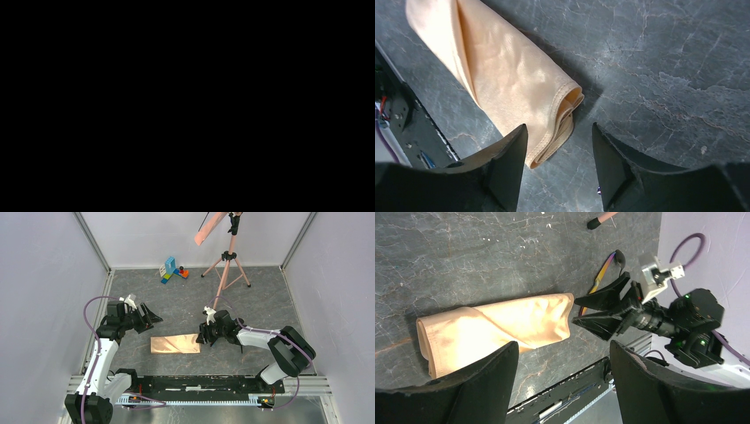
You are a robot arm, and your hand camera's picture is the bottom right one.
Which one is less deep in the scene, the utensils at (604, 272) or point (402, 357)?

It's point (402, 357).

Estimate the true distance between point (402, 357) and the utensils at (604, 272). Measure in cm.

My estimate is 43.4 centimetres.

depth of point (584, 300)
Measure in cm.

Point (584, 300) sits about 40.4 centimetres away.

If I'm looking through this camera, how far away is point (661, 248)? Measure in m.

The camera is 0.785 metres from point (661, 248).

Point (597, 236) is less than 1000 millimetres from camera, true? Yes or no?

yes

